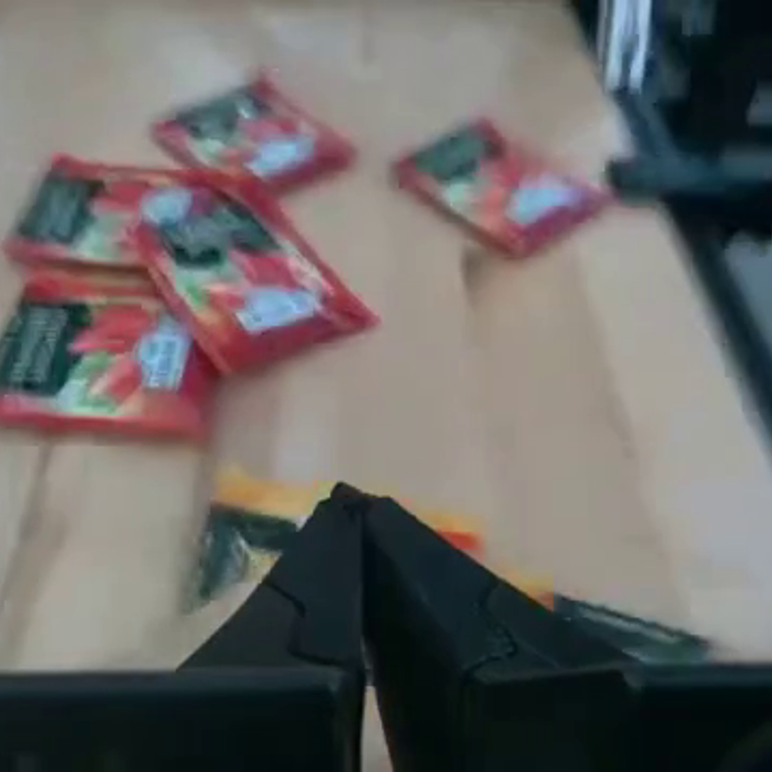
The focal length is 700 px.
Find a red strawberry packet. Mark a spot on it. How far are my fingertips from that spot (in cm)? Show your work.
Where the fingertips would meet: at (349, 515), depth ≈ 11.0 cm
Red strawberry packet: at (520, 202), depth ≈ 28.6 cm
Forward = object depth - fingertip depth = 28.6 - 11.0 = 17.6 cm
Right of the fingertips ≈ 8.7 cm
Down from the fingertips ≈ -9.8 cm
Distance = √(forward² + right² + down²) = √(17.6² + 8.7² + (-9.8)²) = 21.9 cm
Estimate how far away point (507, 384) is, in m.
0.23
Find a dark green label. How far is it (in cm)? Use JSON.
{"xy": [33, 363], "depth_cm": 23.0}
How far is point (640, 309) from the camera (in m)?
0.26
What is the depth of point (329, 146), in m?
0.31
